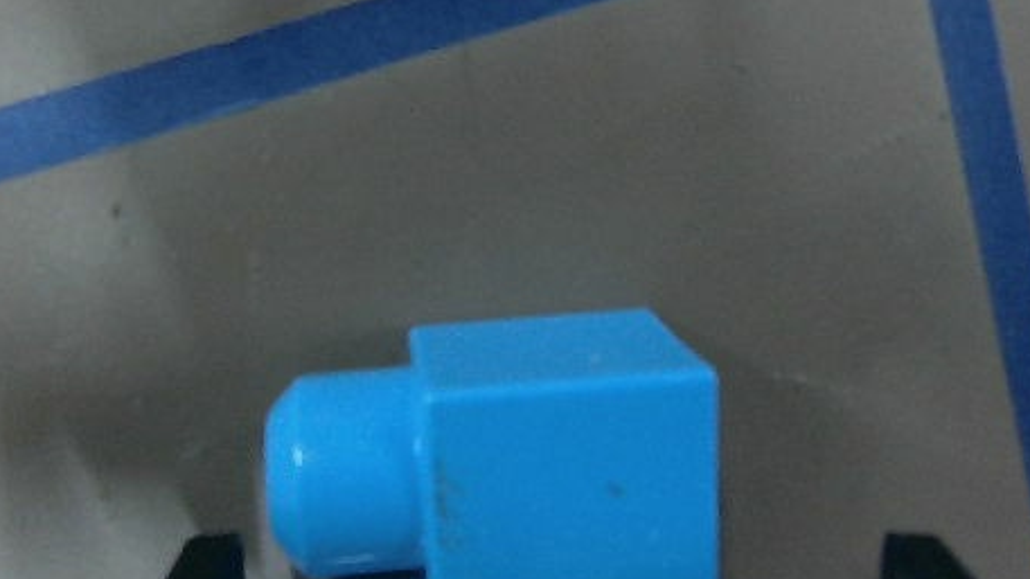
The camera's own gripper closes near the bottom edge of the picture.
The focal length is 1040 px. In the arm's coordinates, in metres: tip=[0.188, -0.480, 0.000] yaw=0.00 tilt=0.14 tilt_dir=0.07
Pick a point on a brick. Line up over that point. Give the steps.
Brick: pixel (528, 514)
Going straight down, the gripper lands at: (569, 552)
Gap right in the image ≈ -0.010 m
Gap up in the image ≈ 0.017 m
Image right, in the arm's axes = (cos(yaw), sin(yaw)) = (cos(0.00), sin(0.00)) = (1.000, 0.000)
Image up, in the arm's axes = (-sin(yaw), cos(yaw)) = (0.000, 1.000)
Move = gap right × image right + gap up × image up = -0.010 × (1.000, 0.000) + 0.017 × (0.000, 1.000) = (-0.010, 0.017) m
New position = tip + move = (0.188, -0.480) + (-0.010, 0.017) = (0.178, -0.463) m
Length of the move = √((-0.010)² + 0.017²) = 0.01972 m
Lined up to begin with (within 0.02 m)? 0.01972 < 0.02, so yes
